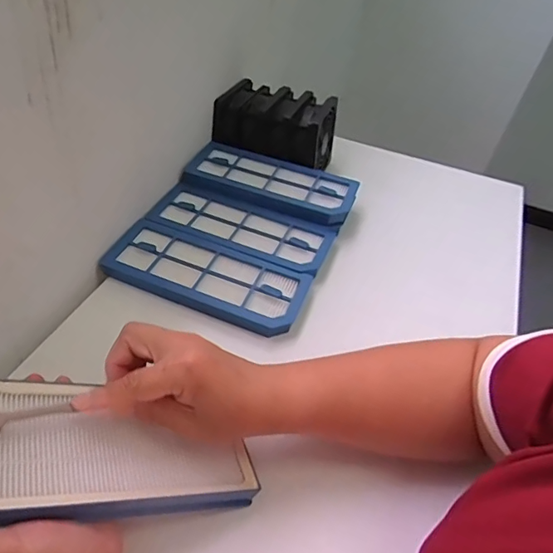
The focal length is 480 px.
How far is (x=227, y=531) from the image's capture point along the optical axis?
33.1 centimetres

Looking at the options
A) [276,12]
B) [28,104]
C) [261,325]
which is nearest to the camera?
[28,104]

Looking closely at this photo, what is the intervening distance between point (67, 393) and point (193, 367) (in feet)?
0.302

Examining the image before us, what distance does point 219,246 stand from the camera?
52.3 centimetres

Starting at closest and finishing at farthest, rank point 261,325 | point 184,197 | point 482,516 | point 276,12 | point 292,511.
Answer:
point 482,516, point 292,511, point 261,325, point 184,197, point 276,12

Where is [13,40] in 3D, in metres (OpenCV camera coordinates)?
(-0.170, -0.153, 0.285)

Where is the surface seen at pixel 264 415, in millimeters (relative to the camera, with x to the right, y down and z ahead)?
(-10, 91, 312)

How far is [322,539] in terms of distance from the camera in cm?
33.9

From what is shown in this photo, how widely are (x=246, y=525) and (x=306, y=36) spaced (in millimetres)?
683

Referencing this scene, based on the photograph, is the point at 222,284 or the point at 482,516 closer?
the point at 482,516

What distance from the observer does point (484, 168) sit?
213.7cm

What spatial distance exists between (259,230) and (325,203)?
9.2cm

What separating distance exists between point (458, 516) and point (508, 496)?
0.037m

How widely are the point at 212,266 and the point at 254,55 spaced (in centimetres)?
47.6

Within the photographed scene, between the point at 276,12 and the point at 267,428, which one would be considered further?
the point at 276,12

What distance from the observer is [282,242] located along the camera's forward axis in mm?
551

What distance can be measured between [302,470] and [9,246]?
28.2 cm

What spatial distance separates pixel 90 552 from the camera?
251mm

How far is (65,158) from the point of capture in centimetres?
37.4

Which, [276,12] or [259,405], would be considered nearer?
[259,405]

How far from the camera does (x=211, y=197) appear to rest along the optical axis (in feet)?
1.954

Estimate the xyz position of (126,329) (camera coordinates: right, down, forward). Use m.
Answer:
(-0.101, 0.035, 0.303)

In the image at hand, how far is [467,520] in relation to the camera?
28.3cm
